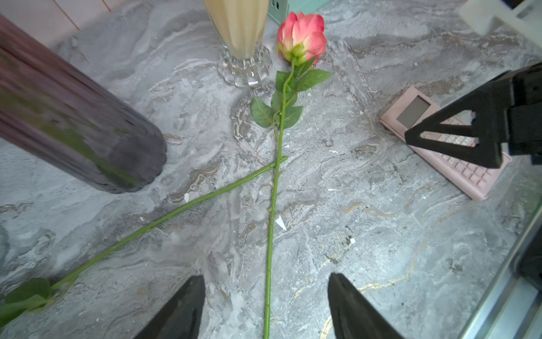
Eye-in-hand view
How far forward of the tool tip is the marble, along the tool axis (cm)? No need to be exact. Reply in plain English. It's 10 cm.
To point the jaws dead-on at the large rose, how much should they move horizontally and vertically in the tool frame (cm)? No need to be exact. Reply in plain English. Slide 5 cm right and 12 cm up.
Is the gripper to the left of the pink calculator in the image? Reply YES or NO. YES.
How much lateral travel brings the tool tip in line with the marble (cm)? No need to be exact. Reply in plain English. That's 20 cm right.
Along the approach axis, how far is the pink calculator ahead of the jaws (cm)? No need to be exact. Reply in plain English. Approx. 16 cm.
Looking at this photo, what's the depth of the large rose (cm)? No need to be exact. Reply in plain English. Roughly 27 cm from the viewpoint.
